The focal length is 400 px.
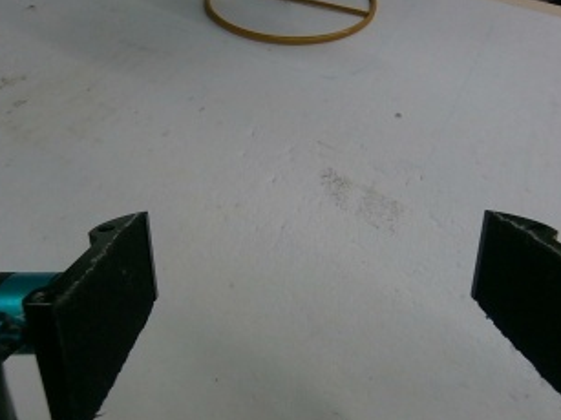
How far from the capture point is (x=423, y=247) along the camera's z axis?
0.675 feet

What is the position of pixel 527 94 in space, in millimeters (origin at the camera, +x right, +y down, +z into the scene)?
(178, -84, 289)

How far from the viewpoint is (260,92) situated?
0.924ft

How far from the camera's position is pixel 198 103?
0.894ft

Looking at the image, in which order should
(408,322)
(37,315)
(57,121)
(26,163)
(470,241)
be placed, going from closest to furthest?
(37,315)
(408,322)
(470,241)
(26,163)
(57,121)

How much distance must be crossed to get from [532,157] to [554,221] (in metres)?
0.049

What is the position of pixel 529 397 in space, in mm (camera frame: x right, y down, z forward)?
(101, 77, 163)

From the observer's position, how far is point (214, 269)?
195mm

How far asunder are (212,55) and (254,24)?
5.7 centimetres

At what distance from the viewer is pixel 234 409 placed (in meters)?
0.156

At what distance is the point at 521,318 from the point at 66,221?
208 mm

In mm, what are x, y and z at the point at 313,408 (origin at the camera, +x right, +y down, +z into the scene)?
(13, 79, 157)

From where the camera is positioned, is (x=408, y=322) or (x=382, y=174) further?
(x=382, y=174)

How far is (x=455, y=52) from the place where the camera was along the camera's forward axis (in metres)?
0.321

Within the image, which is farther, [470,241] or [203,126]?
[203,126]

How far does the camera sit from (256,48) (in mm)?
317

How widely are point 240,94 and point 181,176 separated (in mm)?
84

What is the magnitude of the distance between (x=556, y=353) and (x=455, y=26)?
0.342 m

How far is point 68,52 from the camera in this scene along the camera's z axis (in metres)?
0.309

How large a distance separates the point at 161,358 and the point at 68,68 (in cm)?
23.9

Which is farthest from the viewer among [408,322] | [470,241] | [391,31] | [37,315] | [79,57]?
[391,31]

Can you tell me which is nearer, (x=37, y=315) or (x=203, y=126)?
(x=37, y=315)

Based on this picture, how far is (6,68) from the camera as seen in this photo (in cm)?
29.3
